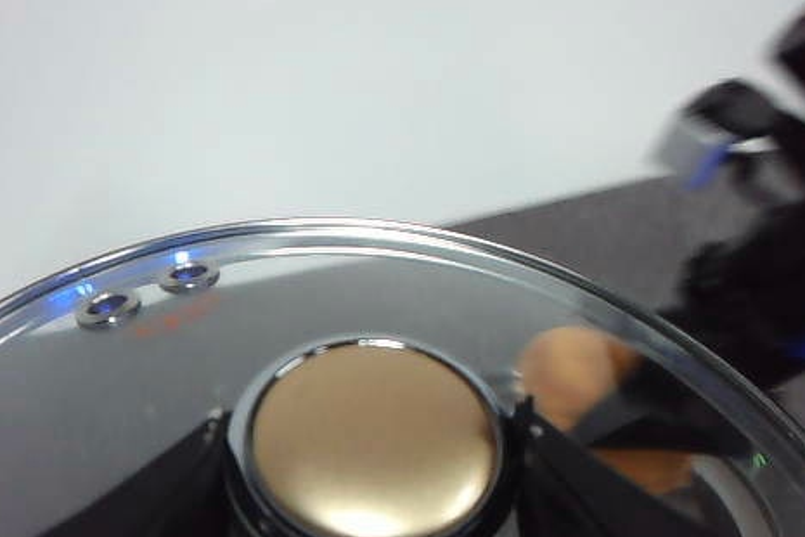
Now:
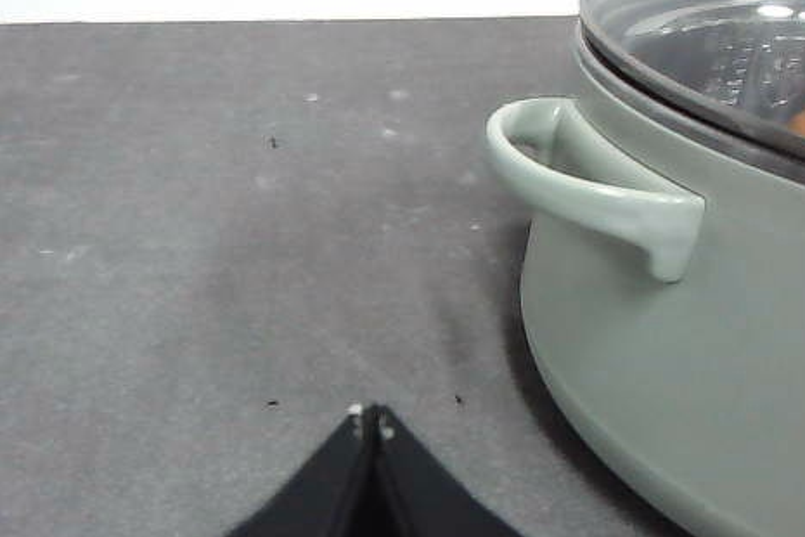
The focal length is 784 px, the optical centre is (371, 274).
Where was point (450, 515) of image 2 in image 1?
on the gripper
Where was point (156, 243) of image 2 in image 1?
out of view
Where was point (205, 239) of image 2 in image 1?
out of view
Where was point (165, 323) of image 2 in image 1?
out of view
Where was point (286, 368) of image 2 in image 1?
out of view
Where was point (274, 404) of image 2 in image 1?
out of view
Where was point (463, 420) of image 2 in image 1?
out of view
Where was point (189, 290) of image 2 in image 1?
out of view
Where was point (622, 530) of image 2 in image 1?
out of view
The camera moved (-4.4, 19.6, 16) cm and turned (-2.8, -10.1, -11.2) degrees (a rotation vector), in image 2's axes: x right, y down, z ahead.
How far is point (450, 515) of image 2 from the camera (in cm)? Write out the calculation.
In image 1: it moves with the camera, so can't triangulate
Depth by eye ≈ 9.2 cm
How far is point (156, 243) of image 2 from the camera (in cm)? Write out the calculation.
In image 1: out of view, so can't triangulate
Depth by eye ≈ 40.1 cm
